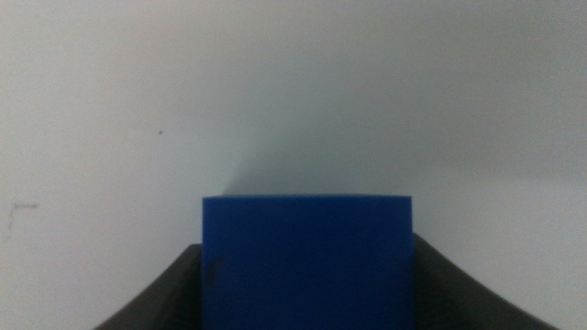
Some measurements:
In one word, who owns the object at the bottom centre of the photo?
Unknown
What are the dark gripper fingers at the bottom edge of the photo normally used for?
Grasping and holding objects
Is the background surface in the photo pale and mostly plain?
Yes, the surface is pale and mostly plain.
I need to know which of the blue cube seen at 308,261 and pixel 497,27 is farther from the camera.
pixel 497,27
